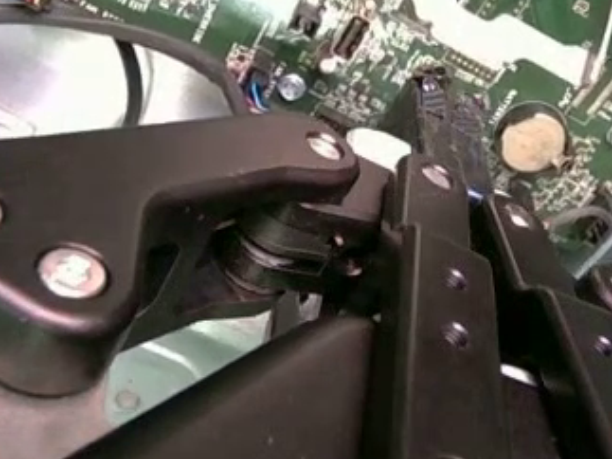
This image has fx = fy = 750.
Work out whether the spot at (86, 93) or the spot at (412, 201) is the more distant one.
The spot at (86, 93)
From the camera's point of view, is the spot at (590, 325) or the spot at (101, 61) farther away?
The spot at (101, 61)
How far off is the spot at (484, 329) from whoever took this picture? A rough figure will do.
4 in
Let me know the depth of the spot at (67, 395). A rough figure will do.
3 in
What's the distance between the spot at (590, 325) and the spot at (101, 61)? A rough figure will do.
7 in
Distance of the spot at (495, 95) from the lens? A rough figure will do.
9 in
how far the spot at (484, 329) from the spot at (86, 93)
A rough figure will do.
7 in
